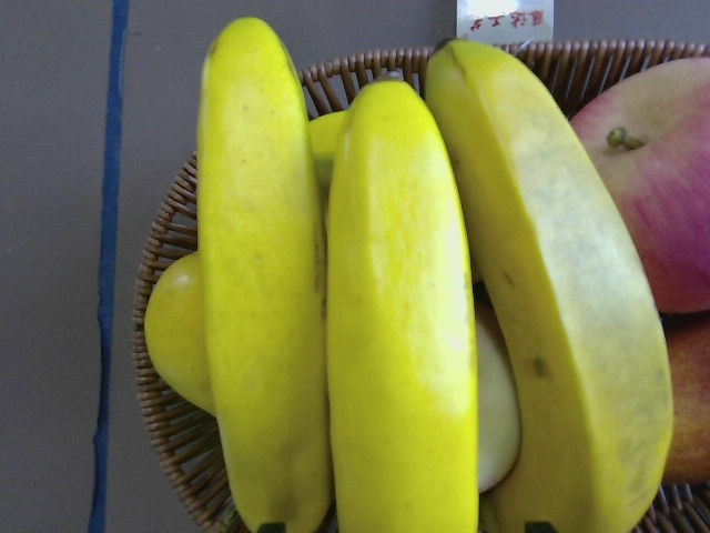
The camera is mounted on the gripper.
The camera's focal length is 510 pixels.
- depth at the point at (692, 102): 153 mm
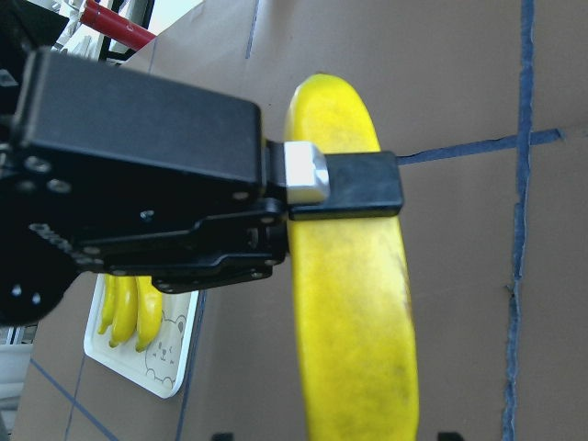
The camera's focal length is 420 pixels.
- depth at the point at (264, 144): 121 mm
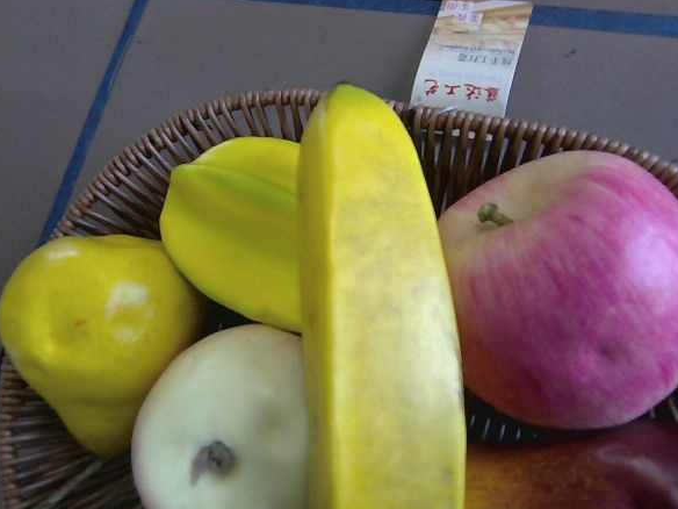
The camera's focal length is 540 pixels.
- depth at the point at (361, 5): 275 mm
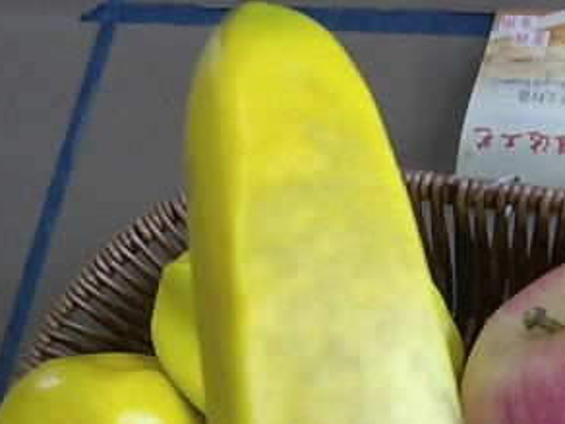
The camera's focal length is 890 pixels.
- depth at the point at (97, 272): 332 mm
